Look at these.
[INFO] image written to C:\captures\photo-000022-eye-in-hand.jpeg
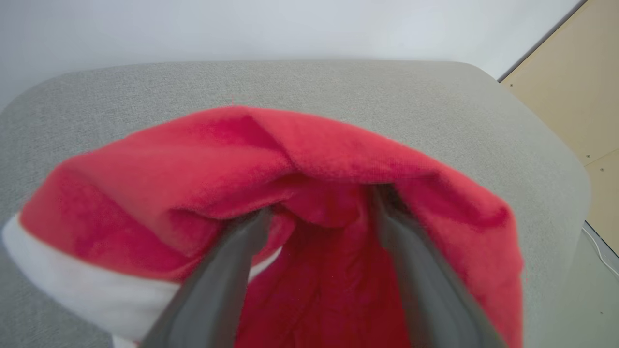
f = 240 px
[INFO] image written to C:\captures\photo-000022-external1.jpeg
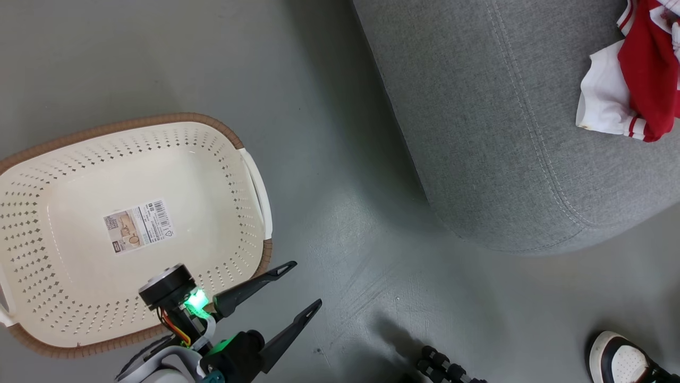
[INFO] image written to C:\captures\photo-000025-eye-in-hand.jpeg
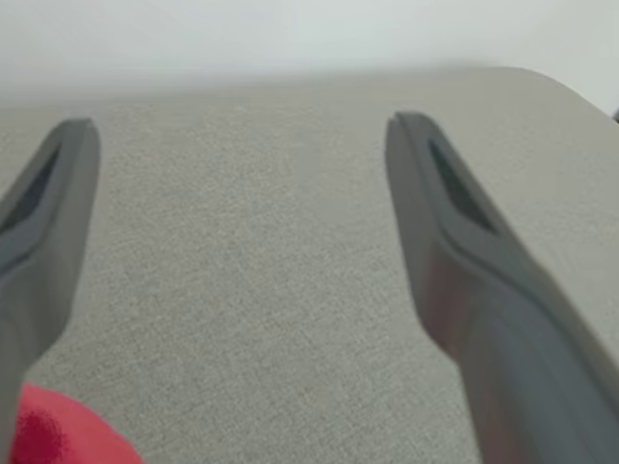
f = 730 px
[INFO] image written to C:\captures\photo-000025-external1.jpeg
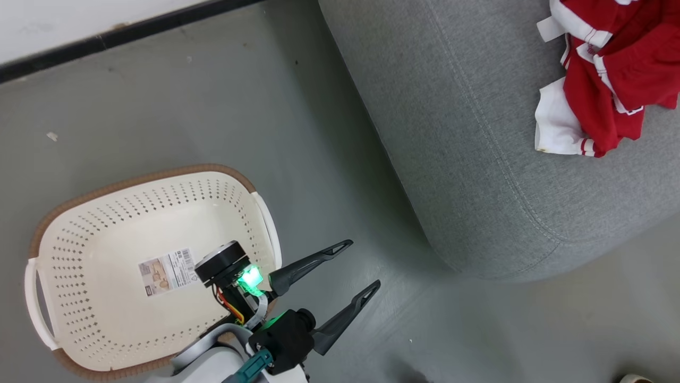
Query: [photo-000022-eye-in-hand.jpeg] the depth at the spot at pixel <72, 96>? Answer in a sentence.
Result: The distance from the camera to the spot at pixel <72, 96> is 8.3 in.
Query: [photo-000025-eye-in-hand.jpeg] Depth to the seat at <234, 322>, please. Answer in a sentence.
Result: The scene depth at the seat at <234, 322> is 15.7 in.
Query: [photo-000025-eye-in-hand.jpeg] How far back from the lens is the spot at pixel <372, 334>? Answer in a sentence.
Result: Seen from the camera, the spot at pixel <372, 334> lies at a depth of 17.5 in.
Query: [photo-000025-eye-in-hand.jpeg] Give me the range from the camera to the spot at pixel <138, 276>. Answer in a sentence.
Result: The camera sees the spot at pixel <138, 276> at a depth of 15.3 in.
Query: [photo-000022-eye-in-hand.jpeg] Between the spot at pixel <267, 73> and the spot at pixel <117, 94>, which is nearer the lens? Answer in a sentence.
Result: For the spot at pixel <117, 94> versus the spot at pixel <267, 73>, closer to the camera is the spot at pixel <117, 94>.
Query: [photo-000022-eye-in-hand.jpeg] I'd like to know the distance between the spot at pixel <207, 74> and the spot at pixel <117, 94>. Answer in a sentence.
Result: distance from the spot at pixel <207, 74> to the spot at pixel <117, 94> is roughly 3.6 in
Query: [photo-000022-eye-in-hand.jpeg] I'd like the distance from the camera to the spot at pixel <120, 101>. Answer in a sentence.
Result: The z-distance from the camera to the spot at pixel <120, 101> is 8.6 in.
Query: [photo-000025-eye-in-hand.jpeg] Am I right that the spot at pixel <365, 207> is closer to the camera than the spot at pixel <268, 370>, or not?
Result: Nope
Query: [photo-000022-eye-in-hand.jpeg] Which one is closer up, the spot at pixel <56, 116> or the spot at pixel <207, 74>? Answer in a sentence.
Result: Looking at the spot at pixel <56, 116> and the spot at pixel <207, 74>, the camera sits closer to the spot at pixel <56, 116>.
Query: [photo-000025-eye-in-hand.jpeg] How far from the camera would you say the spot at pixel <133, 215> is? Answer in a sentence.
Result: Measured from the camera, the spot at pixel <133, 215> is 16.3 in away.
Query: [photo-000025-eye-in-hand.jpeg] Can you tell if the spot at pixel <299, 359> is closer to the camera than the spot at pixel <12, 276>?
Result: Nope
